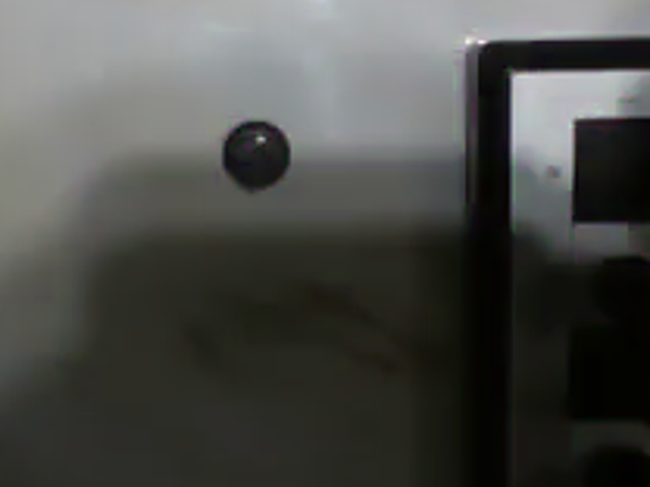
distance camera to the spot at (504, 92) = 30.7 cm
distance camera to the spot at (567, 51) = 30.5 cm
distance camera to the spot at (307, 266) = 31.5 cm
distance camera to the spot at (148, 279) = 31.6 cm
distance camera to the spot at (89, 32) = 30.7 cm
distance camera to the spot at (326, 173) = 31.1 cm
